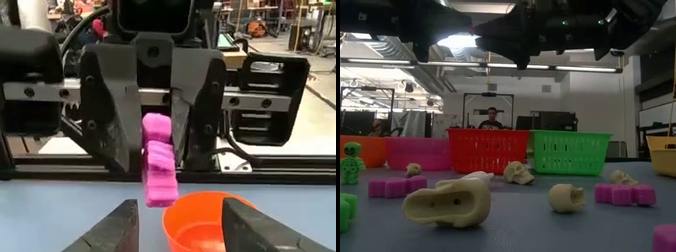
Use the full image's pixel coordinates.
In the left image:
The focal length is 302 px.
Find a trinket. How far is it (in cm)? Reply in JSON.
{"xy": [159, 168], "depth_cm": 10.9}
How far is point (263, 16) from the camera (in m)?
4.260
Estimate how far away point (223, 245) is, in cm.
39.1
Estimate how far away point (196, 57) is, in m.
0.159
